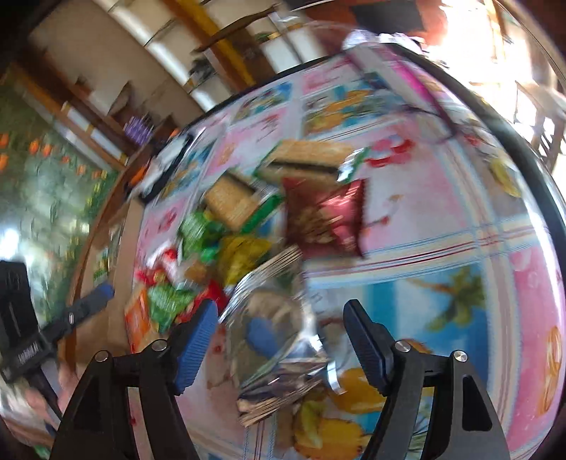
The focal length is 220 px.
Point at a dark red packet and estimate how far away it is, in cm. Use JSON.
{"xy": [325, 218], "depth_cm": 12.8}
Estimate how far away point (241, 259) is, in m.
0.150
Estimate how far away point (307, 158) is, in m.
0.176
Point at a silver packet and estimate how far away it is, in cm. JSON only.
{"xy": [278, 358], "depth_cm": 10.4}
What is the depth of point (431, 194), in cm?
12.1
